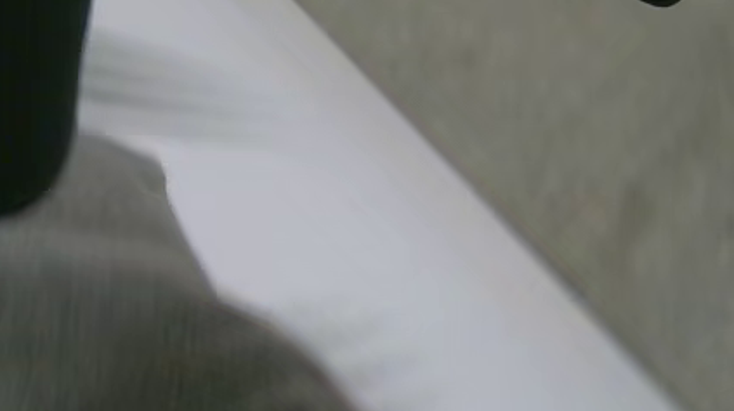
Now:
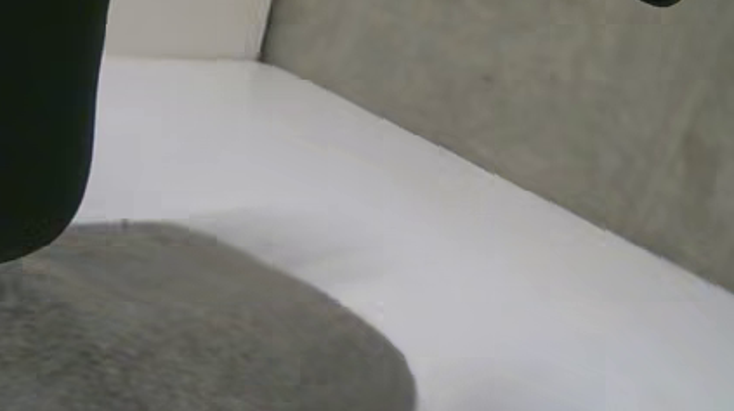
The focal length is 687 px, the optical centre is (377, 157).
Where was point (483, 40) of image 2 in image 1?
[475, 21]
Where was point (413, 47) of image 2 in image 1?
[405, 2]
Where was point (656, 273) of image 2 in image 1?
[557, 301]
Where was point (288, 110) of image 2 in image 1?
[261, 19]
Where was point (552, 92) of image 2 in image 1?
[523, 97]
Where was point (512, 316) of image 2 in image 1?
[417, 305]
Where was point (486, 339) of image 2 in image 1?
[387, 321]
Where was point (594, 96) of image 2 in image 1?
[561, 115]
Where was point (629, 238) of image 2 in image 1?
[542, 259]
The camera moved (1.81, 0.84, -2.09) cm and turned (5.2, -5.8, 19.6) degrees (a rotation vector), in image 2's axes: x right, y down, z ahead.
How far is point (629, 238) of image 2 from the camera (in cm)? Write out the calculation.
Match in image 1: (542, 259)
Lens distortion: small
Corrected for the turn = (542, 259) rotated by (-5.2, 5.8, -19.6) degrees = (656, 250)
Shift in x = 656 - 629 = 27 px
Pixels from centre = 656 - 377 = 279 px
Depth = (focal length * move right - pixels from centre * move ahead) / shift = (687 * 1.81 - 279 * (-2.09)) / 27 = (1243.47 - (-583.11)) / 27 = 1826.58 / 27 = 67.7 cm
